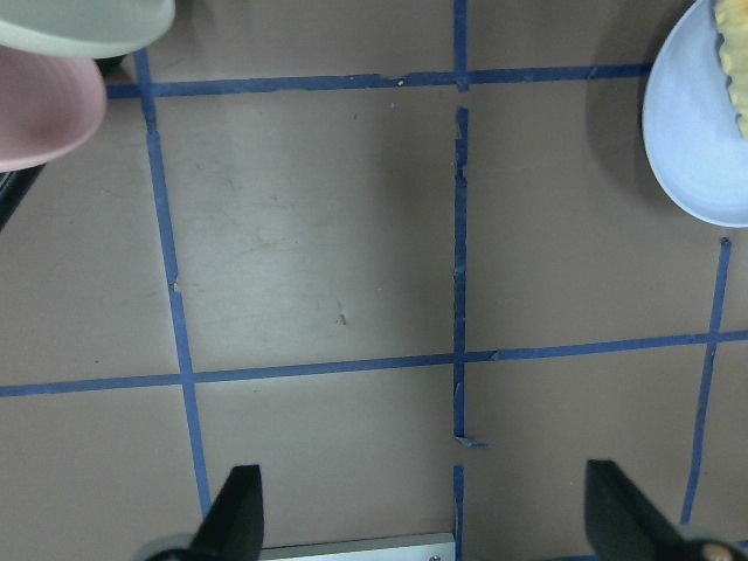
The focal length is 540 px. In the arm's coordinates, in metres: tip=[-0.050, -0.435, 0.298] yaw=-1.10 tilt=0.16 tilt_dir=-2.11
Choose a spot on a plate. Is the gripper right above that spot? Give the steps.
Plate: pixel (697, 149)
Where the gripper would land: (362, 262)
Gap right in the image ≈ 0.281 m
Gap up in the image ≈ 0.087 m
Image right, in the arm's axes = (cos(yaw), sin(yaw)) = (cos(-1.10), sin(-1.10)) = (0.454, -0.891)
Image up, in the arm's axes = (-sin(yaw), cos(yaw)) = (0.891, 0.454)
Move = gap right · image right + gap up · image up = 0.281 · (0.454, -0.891) + 0.087 · (0.891, 0.454) = (0.205, -0.211) m
New position = tip + move = (-0.050, -0.435) + (0.205, -0.211) = (0.155, -0.646) m
Length of the move = √(0.205² + (-0.211)²) = 0.294 m
Lined up (within 0.02 m)? 0.294 ≥ 0.02, so no
